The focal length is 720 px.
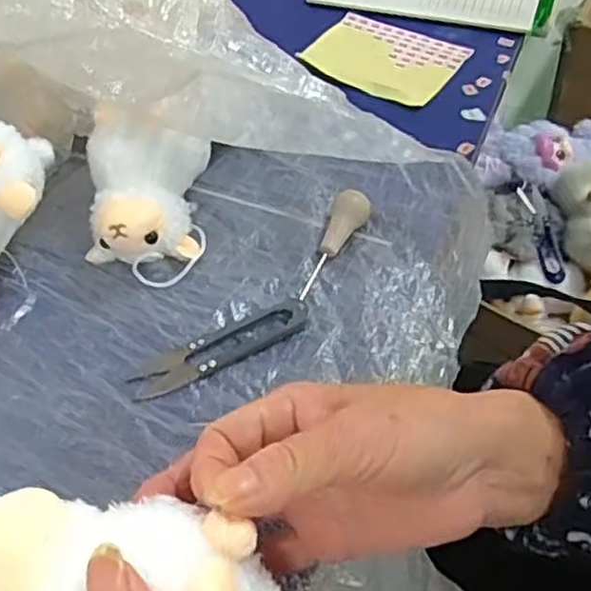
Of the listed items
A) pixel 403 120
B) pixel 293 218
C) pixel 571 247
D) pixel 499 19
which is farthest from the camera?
pixel 571 247

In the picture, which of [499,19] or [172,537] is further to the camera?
[499,19]

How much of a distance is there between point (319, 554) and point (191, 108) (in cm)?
24.4

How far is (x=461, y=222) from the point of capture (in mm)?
425

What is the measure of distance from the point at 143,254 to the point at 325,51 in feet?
0.823

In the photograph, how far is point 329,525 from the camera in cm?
29.9

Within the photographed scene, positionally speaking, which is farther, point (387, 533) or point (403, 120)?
point (403, 120)

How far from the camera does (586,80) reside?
3.848 feet

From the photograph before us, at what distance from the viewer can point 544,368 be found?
30.5cm

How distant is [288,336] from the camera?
0.403 meters

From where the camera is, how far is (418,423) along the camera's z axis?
269 millimetres

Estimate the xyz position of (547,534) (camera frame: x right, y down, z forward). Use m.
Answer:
(0.098, 0.092, 0.297)

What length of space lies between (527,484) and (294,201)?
237 millimetres

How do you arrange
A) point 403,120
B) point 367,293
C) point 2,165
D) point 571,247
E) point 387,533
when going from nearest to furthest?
point 387,533
point 2,165
point 367,293
point 403,120
point 571,247

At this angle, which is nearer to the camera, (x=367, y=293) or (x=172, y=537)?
(x=172, y=537)

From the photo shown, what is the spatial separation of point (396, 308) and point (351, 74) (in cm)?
22.3

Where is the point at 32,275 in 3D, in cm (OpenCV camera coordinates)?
(-16.1, -1.3, 43.3)

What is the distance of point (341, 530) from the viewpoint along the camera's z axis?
11.73 inches

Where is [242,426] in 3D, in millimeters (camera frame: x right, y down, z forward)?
(-21, 50, 287)

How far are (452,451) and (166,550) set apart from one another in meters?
0.108

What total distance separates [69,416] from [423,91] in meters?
0.356

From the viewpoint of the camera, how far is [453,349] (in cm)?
39.9

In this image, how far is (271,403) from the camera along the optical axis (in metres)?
0.292
